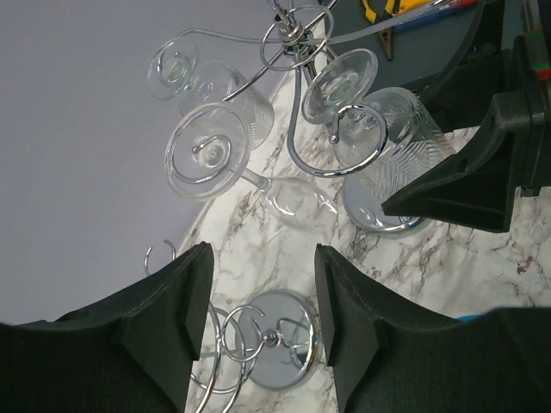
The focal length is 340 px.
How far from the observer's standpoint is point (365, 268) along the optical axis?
487 mm

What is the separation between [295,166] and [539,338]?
57.7 centimetres

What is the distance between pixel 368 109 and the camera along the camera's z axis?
215 millimetres

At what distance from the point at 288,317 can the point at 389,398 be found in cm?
45.9

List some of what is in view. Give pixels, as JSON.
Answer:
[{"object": "rack hook", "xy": [332, 138]}]

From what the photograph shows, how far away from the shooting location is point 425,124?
8.67 inches

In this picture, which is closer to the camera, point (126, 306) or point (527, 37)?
point (126, 306)

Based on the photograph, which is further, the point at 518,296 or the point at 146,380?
the point at 518,296

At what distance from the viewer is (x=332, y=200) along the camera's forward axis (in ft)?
1.782

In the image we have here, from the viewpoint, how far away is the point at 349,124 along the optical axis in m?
0.228

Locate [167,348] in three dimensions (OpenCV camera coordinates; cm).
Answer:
(-3.0, 3.8, 9.2)

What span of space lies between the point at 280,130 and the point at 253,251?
23.7 cm

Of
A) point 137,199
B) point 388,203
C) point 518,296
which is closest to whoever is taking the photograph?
point 388,203

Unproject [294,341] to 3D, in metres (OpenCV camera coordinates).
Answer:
(0.024, 0.190, 0.489)

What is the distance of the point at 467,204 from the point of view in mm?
213

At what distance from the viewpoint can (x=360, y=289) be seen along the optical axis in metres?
0.094

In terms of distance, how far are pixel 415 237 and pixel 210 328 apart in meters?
0.373

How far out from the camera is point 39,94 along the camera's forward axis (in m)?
0.419
